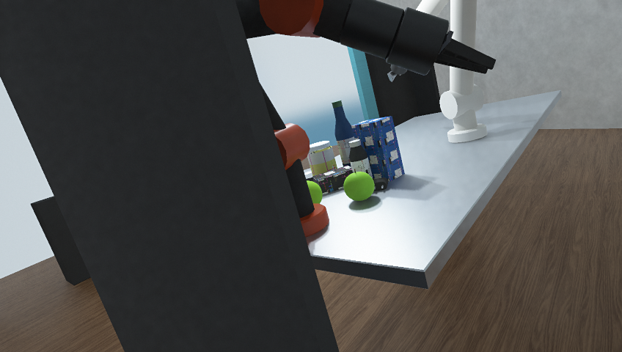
What is the distance between the camera and the box at x=381, y=147?
(1) 155.9cm
(2) 87.6cm
(3) 277.3cm
2
What is the distance between the camera and the bottle at x=342, y=133?
(1) 103.9cm
(2) 64.3cm
(3) 167.7cm
1
What is the distance between the camera and the jar at x=321, y=158?
(1) 48.3cm
(2) 102.4cm
(3) 33.1cm
(4) 70.3cm
2
What is the distance between the camera and the plug at x=380, y=184?
(1) 48.7cm
(2) 28.3cm
(3) 83.9cm
(4) 144.6cm
3
